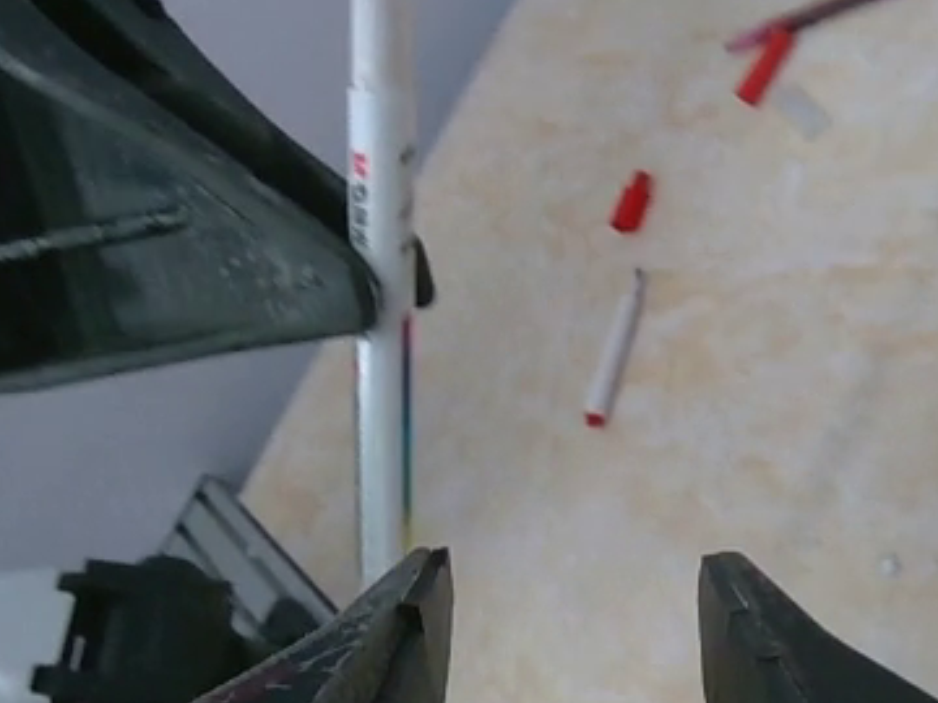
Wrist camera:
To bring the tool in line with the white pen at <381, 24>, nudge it left.
